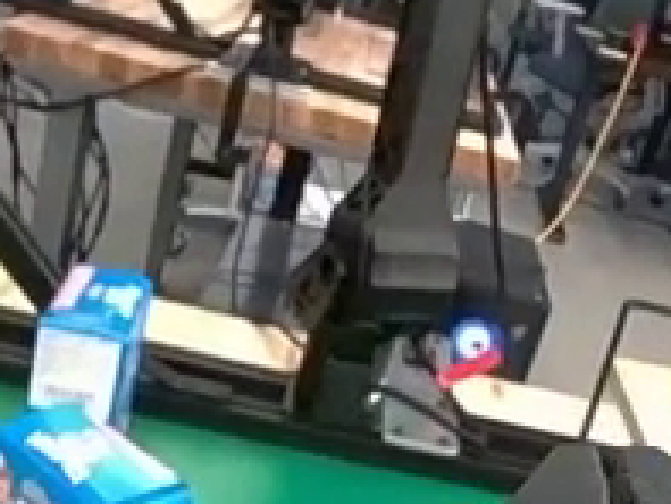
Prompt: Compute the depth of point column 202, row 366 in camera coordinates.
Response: Approx. 2.5 feet.

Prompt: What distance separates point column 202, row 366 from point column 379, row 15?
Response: Approx. 5.5 feet.

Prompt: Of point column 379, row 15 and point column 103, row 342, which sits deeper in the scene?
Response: Point column 379, row 15.

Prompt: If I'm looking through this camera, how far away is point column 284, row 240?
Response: Approx. 9.4 feet.

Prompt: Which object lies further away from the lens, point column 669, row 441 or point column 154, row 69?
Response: Point column 154, row 69.

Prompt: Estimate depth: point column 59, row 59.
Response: Approx. 5.8 feet.

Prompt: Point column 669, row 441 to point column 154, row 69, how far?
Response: Approx. 4.5 feet.

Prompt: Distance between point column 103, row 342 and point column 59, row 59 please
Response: Approx. 4.3 feet.

